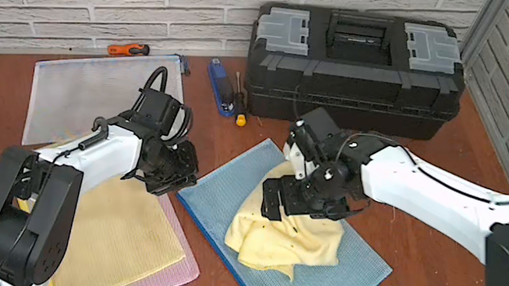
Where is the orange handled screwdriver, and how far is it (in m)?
(130, 49), 1.231 m
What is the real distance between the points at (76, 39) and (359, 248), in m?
0.786
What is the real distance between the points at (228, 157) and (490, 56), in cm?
66.4
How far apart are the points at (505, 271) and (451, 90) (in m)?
0.550
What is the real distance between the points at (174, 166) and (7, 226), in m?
0.369
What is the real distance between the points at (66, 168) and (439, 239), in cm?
71.8
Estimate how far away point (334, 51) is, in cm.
102.8
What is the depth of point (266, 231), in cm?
91.6
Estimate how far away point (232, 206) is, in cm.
97.0
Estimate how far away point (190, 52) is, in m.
1.258
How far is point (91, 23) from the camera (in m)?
1.207
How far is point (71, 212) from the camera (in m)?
0.547
